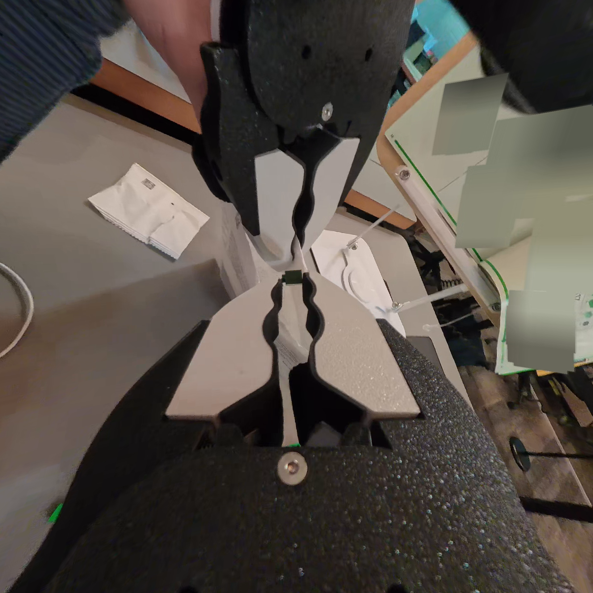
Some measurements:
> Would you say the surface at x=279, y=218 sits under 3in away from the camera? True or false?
false
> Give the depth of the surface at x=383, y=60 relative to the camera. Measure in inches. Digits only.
3.9
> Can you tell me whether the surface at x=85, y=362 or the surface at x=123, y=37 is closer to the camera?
surface at x=85, y=362
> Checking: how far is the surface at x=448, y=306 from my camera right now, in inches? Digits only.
74.5
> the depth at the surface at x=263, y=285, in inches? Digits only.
4.6
